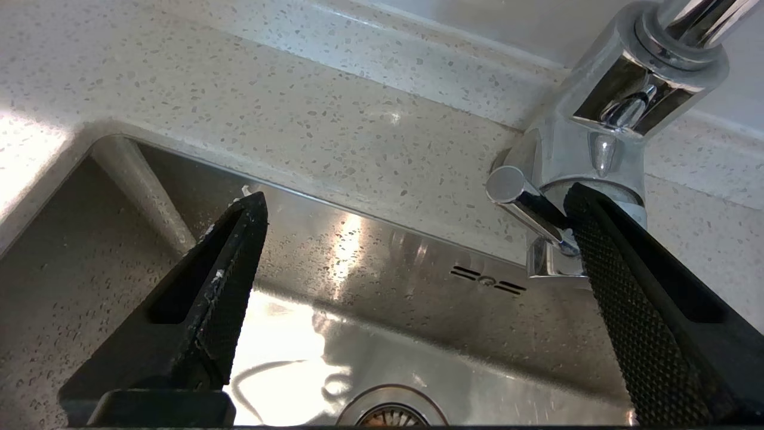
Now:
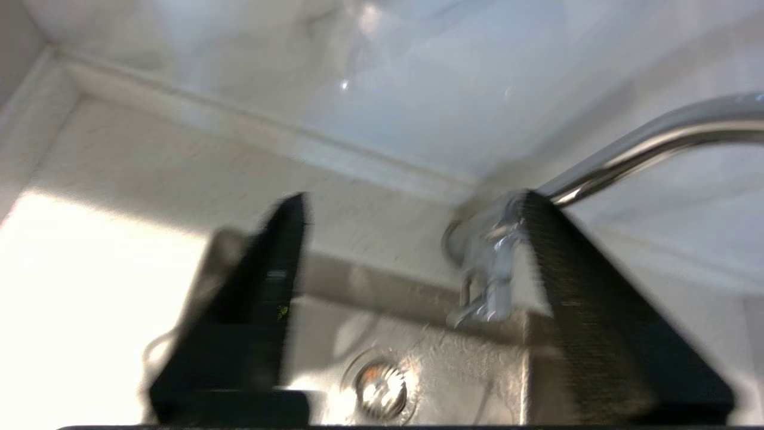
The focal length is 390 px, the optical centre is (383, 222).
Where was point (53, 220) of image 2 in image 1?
out of view
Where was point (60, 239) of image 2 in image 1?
out of view
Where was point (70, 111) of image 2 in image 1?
out of view
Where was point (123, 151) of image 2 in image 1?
out of view
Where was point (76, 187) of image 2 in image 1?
out of view
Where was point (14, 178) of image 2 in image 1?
out of view
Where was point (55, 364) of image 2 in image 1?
out of view
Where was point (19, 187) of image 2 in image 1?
out of view
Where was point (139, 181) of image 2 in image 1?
out of view
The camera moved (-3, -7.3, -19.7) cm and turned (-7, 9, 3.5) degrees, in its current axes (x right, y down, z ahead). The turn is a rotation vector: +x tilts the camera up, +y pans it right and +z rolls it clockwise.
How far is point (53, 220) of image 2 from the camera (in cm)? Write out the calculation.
In image 1: out of view, so can't triangulate
Depth by eye ~ 32.4 cm
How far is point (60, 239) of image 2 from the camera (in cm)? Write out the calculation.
In image 1: out of view, so can't triangulate
Depth by eye ~ 32.2 cm
